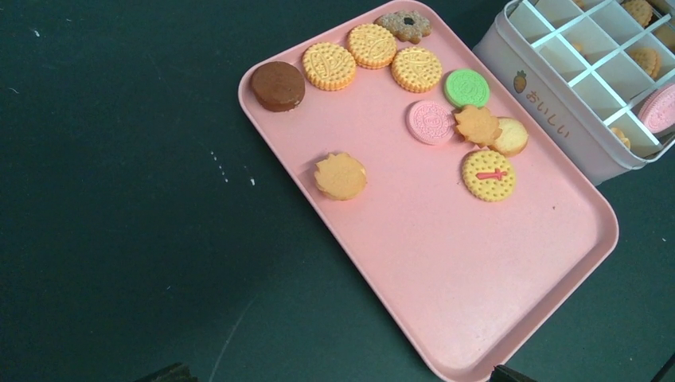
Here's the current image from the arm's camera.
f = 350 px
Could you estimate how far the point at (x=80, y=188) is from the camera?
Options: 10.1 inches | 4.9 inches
10.1 inches
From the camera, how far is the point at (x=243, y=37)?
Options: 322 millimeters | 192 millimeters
322 millimeters
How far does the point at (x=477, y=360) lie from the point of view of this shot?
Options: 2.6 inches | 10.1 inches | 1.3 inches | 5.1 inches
10.1 inches
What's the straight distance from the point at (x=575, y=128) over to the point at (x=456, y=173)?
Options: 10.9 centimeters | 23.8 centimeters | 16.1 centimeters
10.9 centimeters
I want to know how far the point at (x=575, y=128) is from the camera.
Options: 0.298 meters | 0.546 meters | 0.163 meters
0.298 meters
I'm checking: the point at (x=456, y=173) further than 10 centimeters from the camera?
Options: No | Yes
Yes
